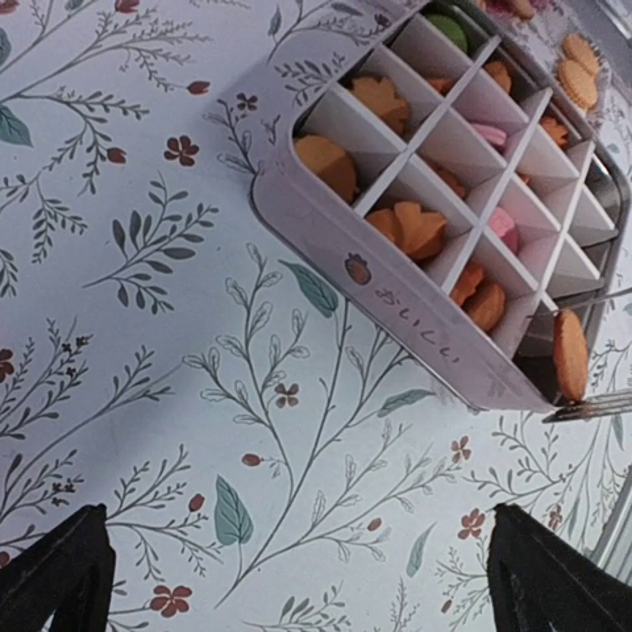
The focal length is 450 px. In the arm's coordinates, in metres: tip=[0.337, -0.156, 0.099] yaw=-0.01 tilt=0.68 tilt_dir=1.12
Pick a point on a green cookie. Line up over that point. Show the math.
Green cookie: pixel (450, 23)
Where the gripper would land: (226, 464)
Error right in the image: about 0.120 m
Error up in the image: about 0.245 m
Image right, in the arm's axes = (cos(yaw), sin(yaw)) = (cos(-0.01), sin(-0.01)) = (1.000, -0.010)
Image up, in the arm's axes = (-sin(yaw), cos(yaw)) = (0.010, 1.000)
Move = error right * image right + error up * image up = 0.120 * (1.000, -0.010) + 0.245 * (0.010, 1.000) = (0.122, 0.244) m
Target = tip + move = (0.337, -0.156) + (0.122, 0.244) = (0.459, 0.088) m
Length of the move = sqrt(0.122^2 + 0.244^2) = 0.273 m
Lined up already (within 0.02 m)? 0.273 >= 0.02, so no
